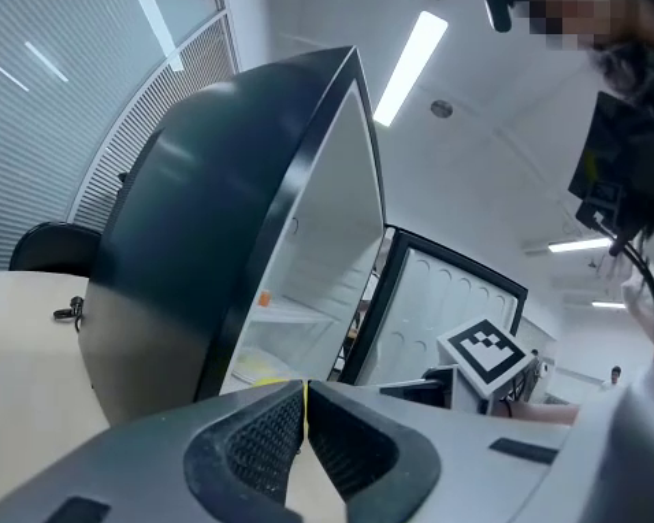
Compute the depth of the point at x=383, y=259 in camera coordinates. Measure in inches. It's 18.7 inches away.
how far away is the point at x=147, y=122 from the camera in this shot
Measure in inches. Roughly 26.0 inches.
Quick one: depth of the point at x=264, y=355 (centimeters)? The camera is 43.5 centimeters from the point at x=264, y=355.
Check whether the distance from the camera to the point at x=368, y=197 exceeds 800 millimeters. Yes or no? No.
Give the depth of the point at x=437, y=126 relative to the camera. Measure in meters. The depth is 2.423 meters.
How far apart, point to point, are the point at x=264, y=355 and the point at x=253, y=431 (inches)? ~16.6 inches
